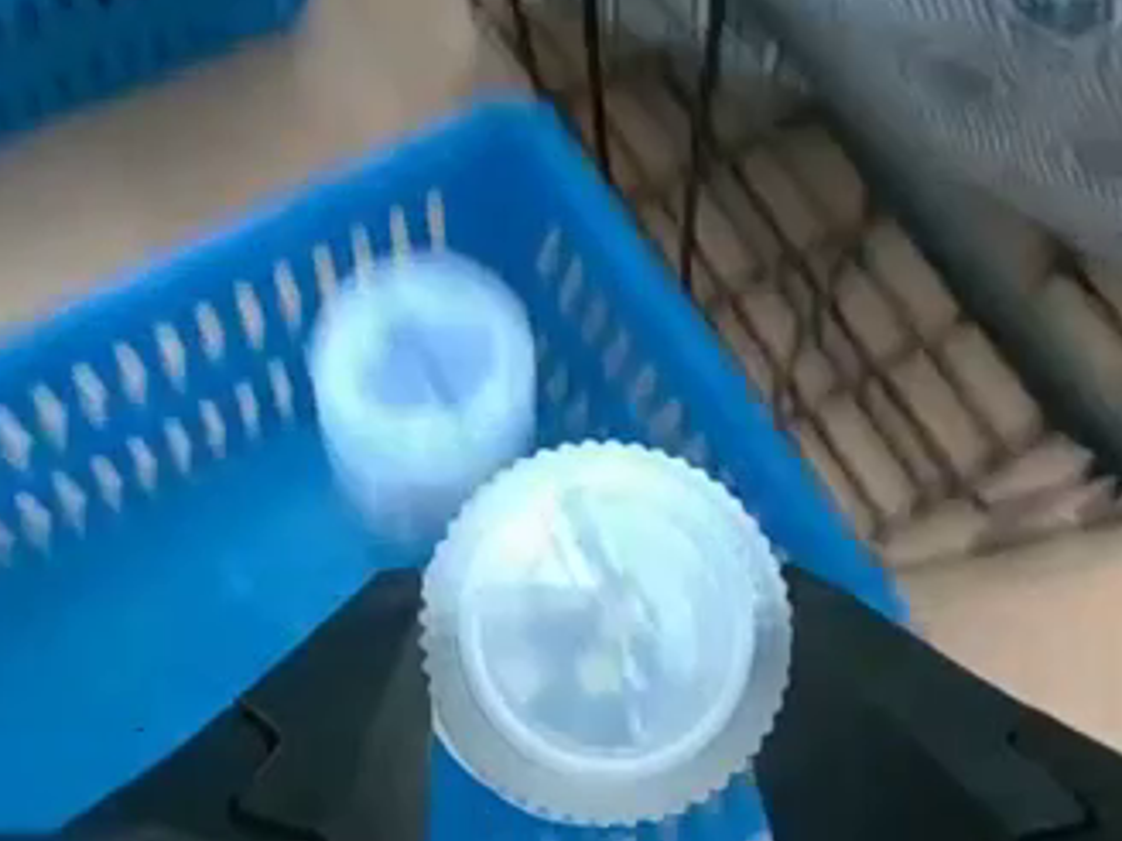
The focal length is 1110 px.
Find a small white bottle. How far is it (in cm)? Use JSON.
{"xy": [607, 634], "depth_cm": 9.2}
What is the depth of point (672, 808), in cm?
9.0
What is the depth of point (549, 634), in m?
0.092
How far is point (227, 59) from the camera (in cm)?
25.2
